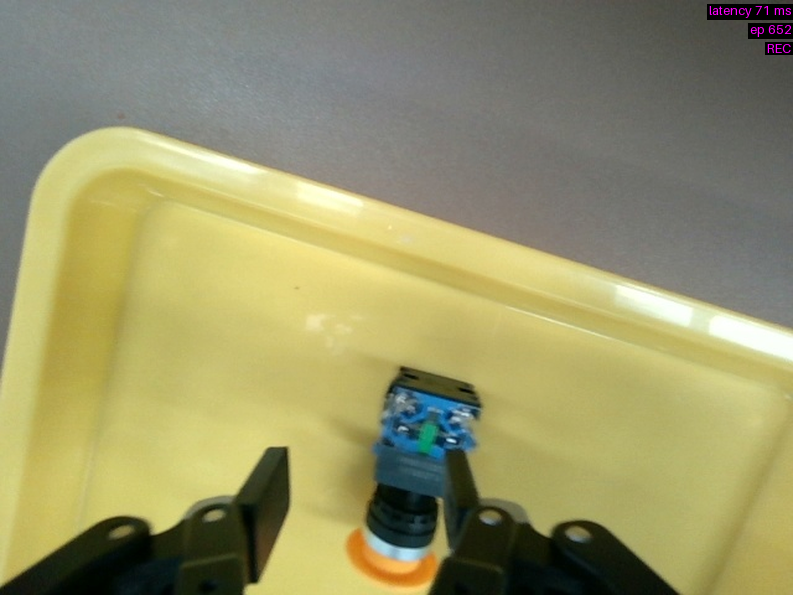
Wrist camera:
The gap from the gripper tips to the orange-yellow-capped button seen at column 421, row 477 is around one inch.
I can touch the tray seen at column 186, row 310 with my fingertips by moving three inches to the left, two inches up and two inches forward.
